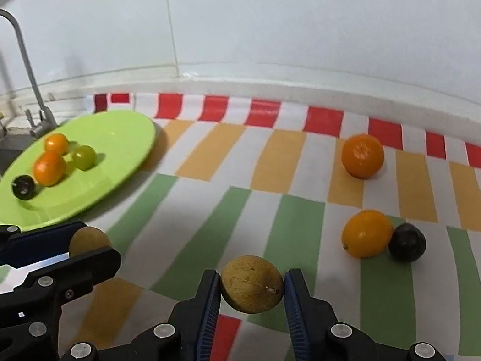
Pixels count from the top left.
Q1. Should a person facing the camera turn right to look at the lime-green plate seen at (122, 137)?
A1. Yes.

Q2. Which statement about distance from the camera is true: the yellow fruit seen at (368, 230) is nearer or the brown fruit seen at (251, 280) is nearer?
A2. The brown fruit is nearer.

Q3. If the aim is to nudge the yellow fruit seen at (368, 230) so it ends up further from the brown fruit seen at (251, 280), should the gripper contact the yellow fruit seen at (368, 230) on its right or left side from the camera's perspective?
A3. Left.

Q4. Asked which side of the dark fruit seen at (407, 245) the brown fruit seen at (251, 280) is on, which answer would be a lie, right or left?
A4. Right.

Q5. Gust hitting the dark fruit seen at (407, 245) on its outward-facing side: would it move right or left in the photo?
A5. Left.

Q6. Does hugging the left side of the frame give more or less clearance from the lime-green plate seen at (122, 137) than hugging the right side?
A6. Less.

